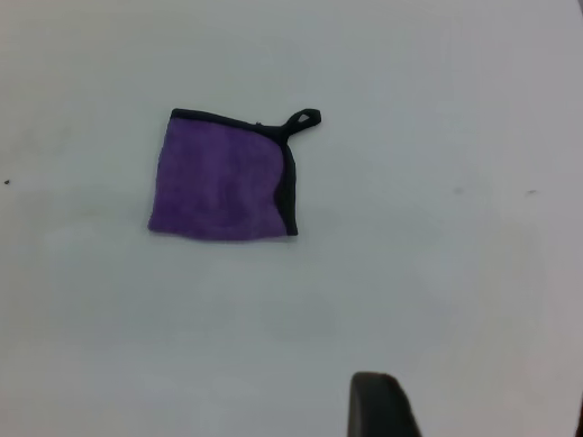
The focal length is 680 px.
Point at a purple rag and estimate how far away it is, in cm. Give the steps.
Location: (226, 170)
Edges: (159, 158), (294, 180)
Span in pixels = √((294 - 159)² + (180 - 158)²) = 137 px
Actual span ≈ 11.5 cm
Distance from the camera = focal length · actual span / span in pixels = 680 · 11.5 / 137 = 57.1 cm
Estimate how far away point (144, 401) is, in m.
0.477
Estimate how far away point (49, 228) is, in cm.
54.7
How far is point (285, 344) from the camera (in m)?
0.497
